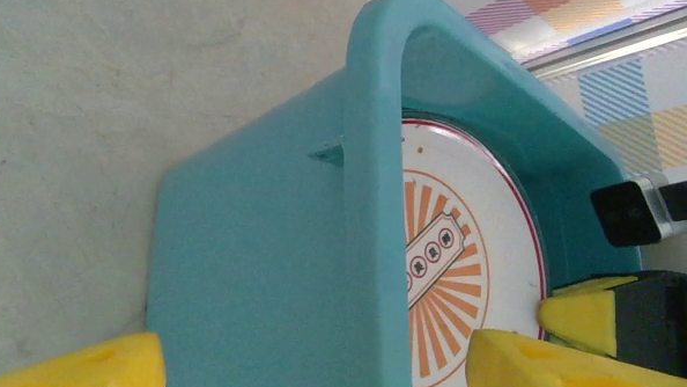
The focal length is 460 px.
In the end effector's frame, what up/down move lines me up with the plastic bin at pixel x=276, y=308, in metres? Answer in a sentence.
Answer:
The gripper's vertical error to the plastic bin at pixel x=276, y=308, expressed in its own frame, is 0.036 metres down.
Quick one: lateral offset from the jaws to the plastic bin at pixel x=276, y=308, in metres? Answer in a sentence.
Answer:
The left/right gap between the gripper fingers and the plastic bin at pixel x=276, y=308 measures 0.012 metres left.
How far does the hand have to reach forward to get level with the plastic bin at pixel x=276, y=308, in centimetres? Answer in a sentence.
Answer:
For the fingertips to be even with the plastic bin at pixel x=276, y=308, the arm must advance 5.5 centimetres.
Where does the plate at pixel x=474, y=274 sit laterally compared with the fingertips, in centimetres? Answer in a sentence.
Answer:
Lining my fingers up with the plate at pixel x=474, y=274 takes a sideways move of 9.0 centimetres right.
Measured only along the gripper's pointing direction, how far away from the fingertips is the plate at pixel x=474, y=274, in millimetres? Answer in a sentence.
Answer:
Along where the gripper points, the separation between its tips and the plate at pixel x=474, y=274 is 135 millimetres.
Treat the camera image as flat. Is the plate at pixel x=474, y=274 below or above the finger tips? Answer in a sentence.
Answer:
The plate at pixel x=474, y=274 appears above the finger tips in the camera image.
